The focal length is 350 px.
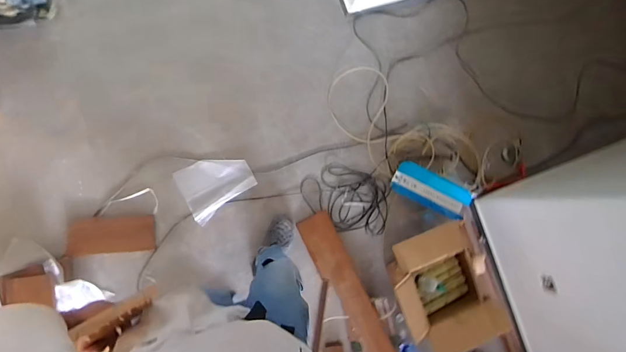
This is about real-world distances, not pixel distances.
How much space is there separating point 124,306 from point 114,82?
1250 millimetres

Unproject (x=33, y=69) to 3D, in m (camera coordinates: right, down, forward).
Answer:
(-1.118, -0.425, 1.417)

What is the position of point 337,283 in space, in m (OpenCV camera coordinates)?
(0.104, 0.450, 1.440)

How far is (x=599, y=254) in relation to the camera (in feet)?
3.20

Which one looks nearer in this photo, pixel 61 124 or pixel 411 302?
pixel 411 302

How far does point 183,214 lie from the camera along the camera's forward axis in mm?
1472

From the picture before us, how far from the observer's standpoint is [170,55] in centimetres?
154.2

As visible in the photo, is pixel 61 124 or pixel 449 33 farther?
pixel 449 33

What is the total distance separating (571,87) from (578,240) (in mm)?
880

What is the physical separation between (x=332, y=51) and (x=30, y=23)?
122.7 centimetres

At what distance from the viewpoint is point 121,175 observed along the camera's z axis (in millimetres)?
1456

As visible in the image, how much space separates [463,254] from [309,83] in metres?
1.01

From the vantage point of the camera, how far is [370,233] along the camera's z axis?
1.55m

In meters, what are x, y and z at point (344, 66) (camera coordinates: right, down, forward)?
(0.152, -0.513, 1.615)

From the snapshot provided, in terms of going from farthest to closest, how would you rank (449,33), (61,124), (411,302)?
(449,33) > (61,124) > (411,302)

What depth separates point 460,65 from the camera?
1.62 metres

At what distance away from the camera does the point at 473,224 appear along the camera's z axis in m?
1.54

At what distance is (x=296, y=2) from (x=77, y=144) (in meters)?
1.15

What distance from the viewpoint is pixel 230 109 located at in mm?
1537

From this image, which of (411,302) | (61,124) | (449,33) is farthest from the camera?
(449,33)

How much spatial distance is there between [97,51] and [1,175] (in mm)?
627

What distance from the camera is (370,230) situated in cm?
154.8

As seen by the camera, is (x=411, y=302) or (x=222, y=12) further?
(x=222, y=12)
